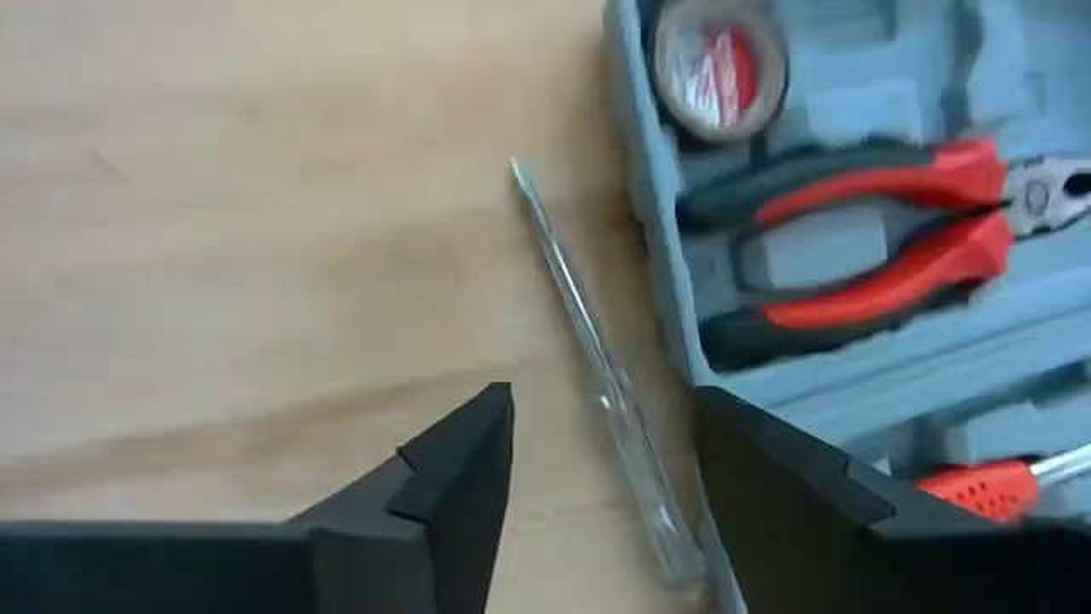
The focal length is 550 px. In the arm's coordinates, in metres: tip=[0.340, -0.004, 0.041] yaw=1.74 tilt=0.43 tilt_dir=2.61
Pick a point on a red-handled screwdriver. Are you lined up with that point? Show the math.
Red-handled screwdriver: pixel (994, 488)
Going straight down, the gripper lands at: (539, 376)
Error right in the picture: about 0.138 m
Error up in the picture: about -0.038 m
Picture right, in the arm's axes = (cos(yaw), sin(yaw)) = (cos(1.74), sin(1.74)) = (-0.168, 0.986)
Picture up, in the arm's axes = (-sin(yaw), cos(yaw)) = (-0.986, -0.168)
Move = error right * picture right + error up * picture up = 0.138 * (-0.168, 0.986) + (-0.038) * (-0.986, -0.168) = (0.014, 0.142) m
Goal = tip + move = (0.340, -0.004) + (0.014, 0.142) = (0.354, 0.138) m
Length of the move = sqrt(0.014^2 + 0.142^2) = 0.143 m
Lined up (within 0.02 m)? 0.143 >= 0.02, so no
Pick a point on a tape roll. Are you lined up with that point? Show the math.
Tape roll: pixel (718, 45)
Going straight down, the gripper lands at: (539, 376)
Error right in the picture: about 0.045 m
Error up in the picture: about 0.089 m
Picture right, in the arm's axes = (cos(yaw), sin(yaw)) = (cos(1.74), sin(1.74)) = (-0.168, 0.986)
Picture up, in the arm's axes = (-sin(yaw), cos(yaw)) = (-0.986, -0.168)
Move = error right * picture right + error up * picture up = 0.045 * (-0.168, 0.986) + 0.089 * (-0.986, -0.168) = (-0.095, 0.029) m
Goal = tip + move = (0.340, -0.004) + (-0.095, 0.029) = (0.245, 0.025) m
Length of the move = sqrt((-0.095)^2 + 0.029^2) = 0.099 m
Lined up (within 0.02 m)? 0.099 >= 0.02, so no
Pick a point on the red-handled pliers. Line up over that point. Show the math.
Red-handled pliers: pixel (1013, 202)
Going straight down, the gripper lands at: (539, 376)
Error right in the picture: about 0.145 m
Error up in the picture: about 0.050 m
Picture right, in the arm's axes = (cos(yaw), sin(yaw)) = (cos(1.74), sin(1.74)) = (-0.168, 0.986)
Picture up, in the arm's axes = (-sin(yaw), cos(yaw)) = (-0.986, -0.168)
Move = error right * picture right + error up * picture up = 0.145 * (-0.168, 0.986) + 0.050 * (-0.986, -0.168) = (-0.074, 0.135) m
Goal = tip + move = (0.340, -0.004) + (-0.074, 0.135) = (0.266, 0.131) m
Length of the move = sqrt((-0.074)^2 + 0.135^2) = 0.154 m
Lined up before the move (within 0.02 m)? 0.154 >= 0.02, so no
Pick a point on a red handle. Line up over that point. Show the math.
Red handle: pixel (957, 185)
Going straight down, the gripper lands at: (539, 376)
Error right in the picture: about 0.118 m
Error up in the picture: about 0.054 m
Picture right, in the arm's axes = (cos(yaw), sin(yaw)) = (cos(1.74), sin(1.74)) = (-0.168, 0.986)
Picture up, in the arm's axes = (-sin(yaw), cos(yaw)) = (-0.986, -0.168)
Move = error right * picture right + error up * picture up = 0.118 * (-0.168, 0.986) + 0.054 * (-0.986, -0.168) = (-0.073, 0.107) m
Goal = tip + move = (0.340, -0.004) + (-0.073, 0.107) = (0.267, 0.103) m
Length of the move = sqrt((-0.073)^2 + 0.107^2) = 0.130 m
Lined up before the move (within 0.02 m)? 0.130 >= 0.02, so no
